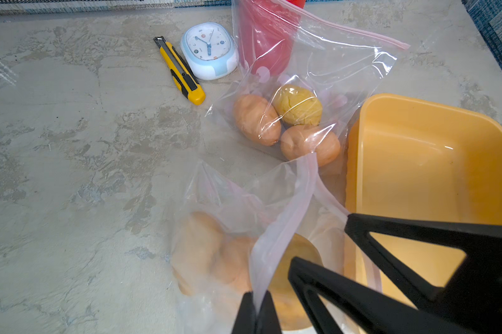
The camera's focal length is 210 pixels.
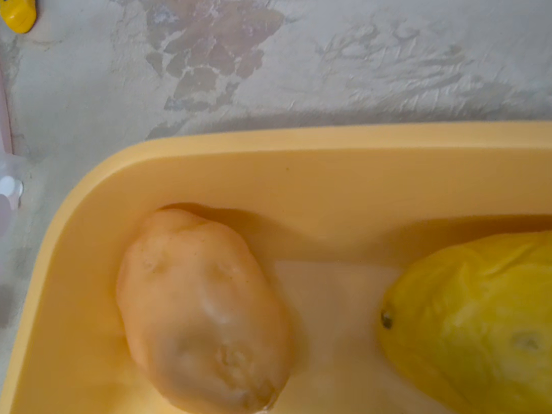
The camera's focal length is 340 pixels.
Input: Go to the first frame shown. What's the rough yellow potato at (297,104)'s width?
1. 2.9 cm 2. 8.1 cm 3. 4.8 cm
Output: 2
